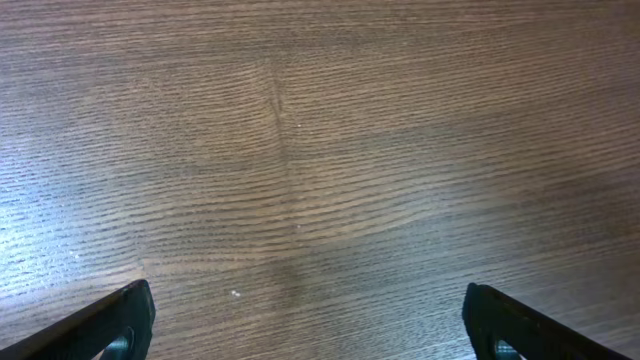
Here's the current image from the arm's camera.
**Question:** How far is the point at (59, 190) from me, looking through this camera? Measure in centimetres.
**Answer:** Approx. 15.1 centimetres.

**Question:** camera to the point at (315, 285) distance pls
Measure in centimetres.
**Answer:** Approx. 16.6 centimetres.

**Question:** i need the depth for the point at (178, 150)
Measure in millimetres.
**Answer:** Approx. 162 millimetres.

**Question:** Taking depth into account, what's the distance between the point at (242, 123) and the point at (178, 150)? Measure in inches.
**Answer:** Approx. 1.4 inches.

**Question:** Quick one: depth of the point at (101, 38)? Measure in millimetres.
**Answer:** Approx. 161 millimetres.

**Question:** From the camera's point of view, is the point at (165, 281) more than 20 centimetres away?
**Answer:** Nope.

